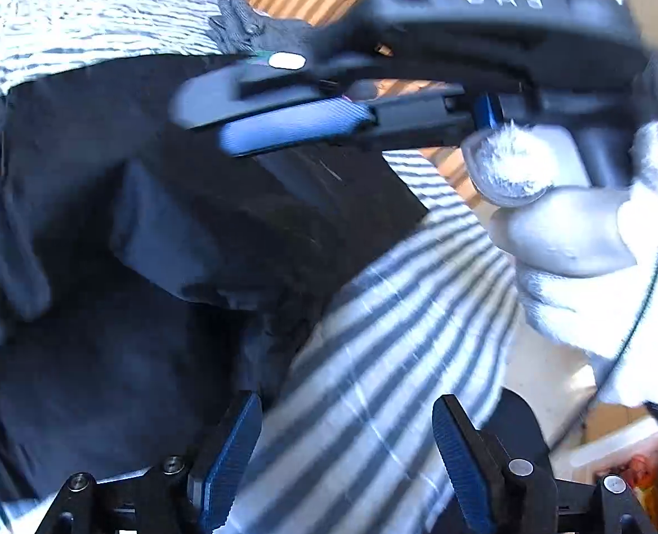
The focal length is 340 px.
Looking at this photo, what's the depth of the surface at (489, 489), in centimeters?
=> 6.5 centimetres.
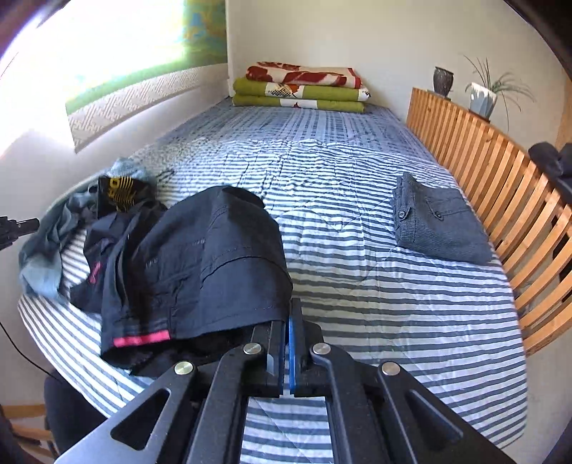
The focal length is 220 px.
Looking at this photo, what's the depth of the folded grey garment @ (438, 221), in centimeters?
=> 36.6 centimetres.
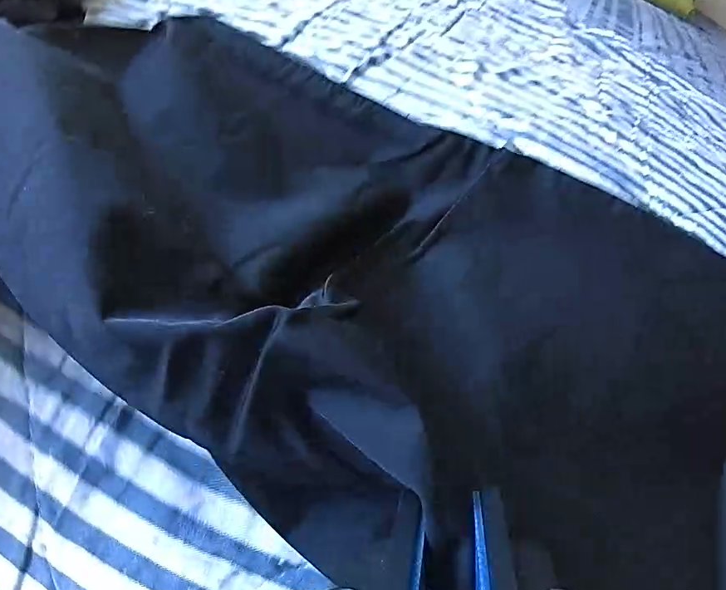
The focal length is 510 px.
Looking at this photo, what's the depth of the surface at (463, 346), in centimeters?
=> 18.0 centimetres.
